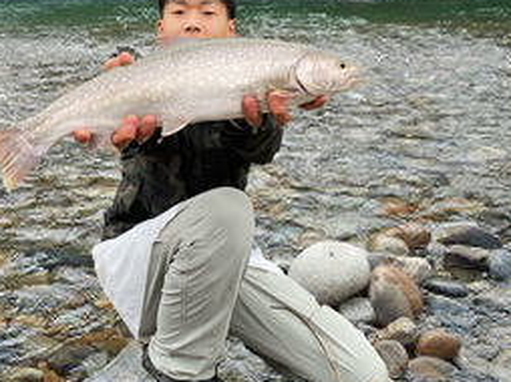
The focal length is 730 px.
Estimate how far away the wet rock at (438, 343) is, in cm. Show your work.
Edge pixels: (417, 340), (461, 348)
True span ≈ 17.3 cm
Span in the image = √((461 - 417)² + (348 - 340)²) = 45 px
Depth = focal length × true span / span in the image = 730 × 17.3 / 45 = 280.6 cm
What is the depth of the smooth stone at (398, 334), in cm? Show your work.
Edge pixels: (379, 330), (416, 342)
True span ≈ 15.7 cm
Span in the image = √((416 - 379)² + (342 - 330)²) = 39 px
Depth = focal length × true span / span in the image = 730 × 15.7 / 39 = 293.9 cm
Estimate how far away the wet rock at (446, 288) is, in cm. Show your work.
Edge pixels: (423, 282), (469, 292)
True span ≈ 21.8 cm
Span in the image = √((469 - 423)² + (292 - 282)²) = 47 px
Depth = focal length × true span / span in the image = 730 × 21.8 / 47 = 338.6 cm
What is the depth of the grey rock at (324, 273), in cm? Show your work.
Edge pixels: (288, 273), (370, 273)
True span ≈ 36.9 cm
Span in the image = 370 - 288 = 82 px
Depth = focal length × true span / span in the image = 730 × 36.9 / 82 = 328.5 cm
